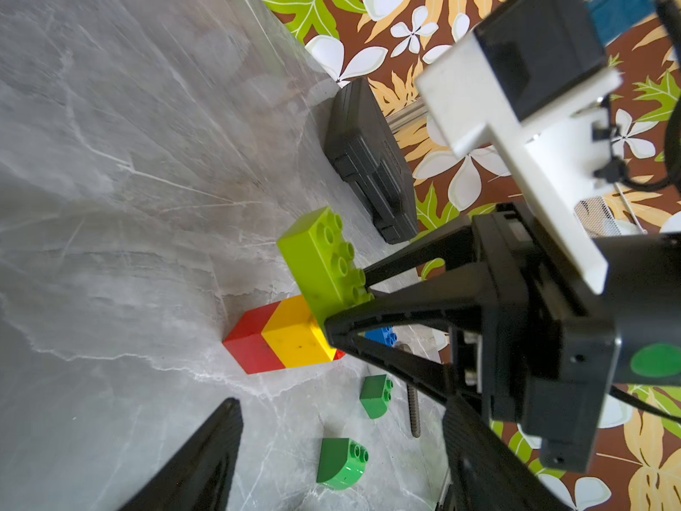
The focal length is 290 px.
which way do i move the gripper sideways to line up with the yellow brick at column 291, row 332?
Left.
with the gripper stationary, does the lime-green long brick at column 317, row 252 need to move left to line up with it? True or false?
False.
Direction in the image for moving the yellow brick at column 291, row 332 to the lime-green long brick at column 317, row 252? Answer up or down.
Up.
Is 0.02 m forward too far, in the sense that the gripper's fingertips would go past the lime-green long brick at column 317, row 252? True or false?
False.
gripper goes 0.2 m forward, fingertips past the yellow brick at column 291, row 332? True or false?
True.
